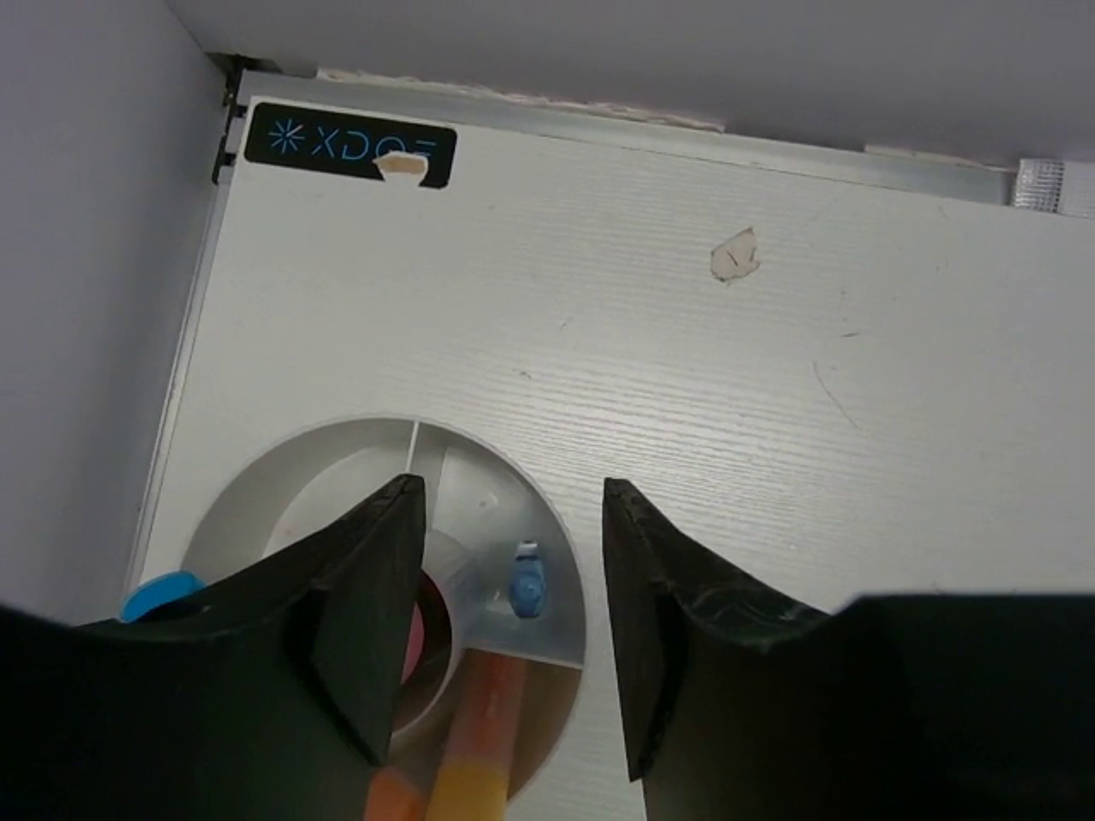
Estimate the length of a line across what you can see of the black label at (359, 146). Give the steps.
Real span ≈ 11.1 cm
Edge pixels: (251, 131), (452, 159)
Span in the image = √((452 − 251)² + (159 − 131)²) = 203 px
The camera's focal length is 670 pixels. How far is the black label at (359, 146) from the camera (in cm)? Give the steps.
Distance from the camera = focal length × real span ÷ span in the image = 670 × 11.1 ÷ 203 = 36.6 cm
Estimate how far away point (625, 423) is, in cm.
33.6
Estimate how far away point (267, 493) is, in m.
0.263
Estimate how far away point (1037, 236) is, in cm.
34.5
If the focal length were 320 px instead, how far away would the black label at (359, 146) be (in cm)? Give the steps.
Distance from the camera = focal length × real span ÷ span in the image = 320 × 11.1 ÷ 203 = 17.5 cm
